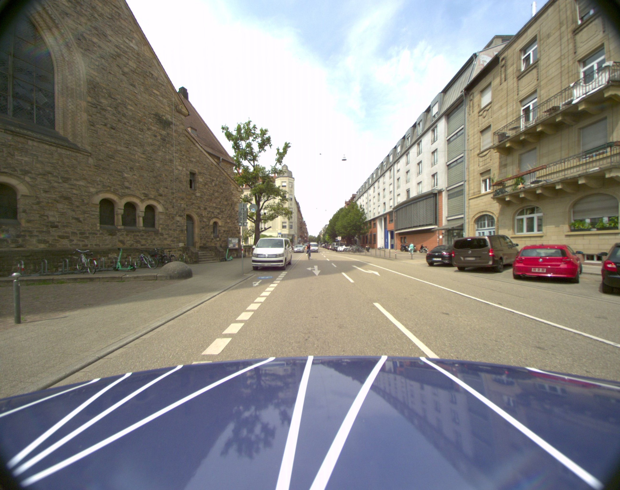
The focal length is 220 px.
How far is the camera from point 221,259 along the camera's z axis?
54.5 feet

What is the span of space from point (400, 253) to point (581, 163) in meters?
20.5

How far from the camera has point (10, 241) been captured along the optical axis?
864 cm

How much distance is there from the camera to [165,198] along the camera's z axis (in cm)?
1410

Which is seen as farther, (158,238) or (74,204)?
(158,238)

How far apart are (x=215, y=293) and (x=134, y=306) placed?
2197mm

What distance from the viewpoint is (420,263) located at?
57.7 feet

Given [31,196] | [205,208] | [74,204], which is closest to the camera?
[31,196]

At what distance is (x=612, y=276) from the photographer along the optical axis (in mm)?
5972

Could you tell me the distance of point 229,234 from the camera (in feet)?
66.5

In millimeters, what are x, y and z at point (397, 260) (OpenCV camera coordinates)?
(8243, 1244, 20842)

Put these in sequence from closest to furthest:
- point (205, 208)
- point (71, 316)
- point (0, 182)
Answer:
point (71, 316) → point (0, 182) → point (205, 208)

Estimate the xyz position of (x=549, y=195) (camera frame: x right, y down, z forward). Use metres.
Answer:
(13.79, -3.02, 12.60)

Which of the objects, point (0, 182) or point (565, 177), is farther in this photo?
point (565, 177)

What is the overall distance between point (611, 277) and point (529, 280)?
8.07 feet

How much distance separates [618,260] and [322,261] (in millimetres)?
16834

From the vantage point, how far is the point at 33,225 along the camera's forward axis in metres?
9.18

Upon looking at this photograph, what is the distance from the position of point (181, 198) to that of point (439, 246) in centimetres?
2594

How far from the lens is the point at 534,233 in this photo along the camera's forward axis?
1410 cm

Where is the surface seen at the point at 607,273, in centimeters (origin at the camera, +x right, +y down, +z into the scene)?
(838, 74, 617)

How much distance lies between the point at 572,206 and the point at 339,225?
52.5m

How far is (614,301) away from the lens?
6127mm

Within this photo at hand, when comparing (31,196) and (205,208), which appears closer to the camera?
(31,196)
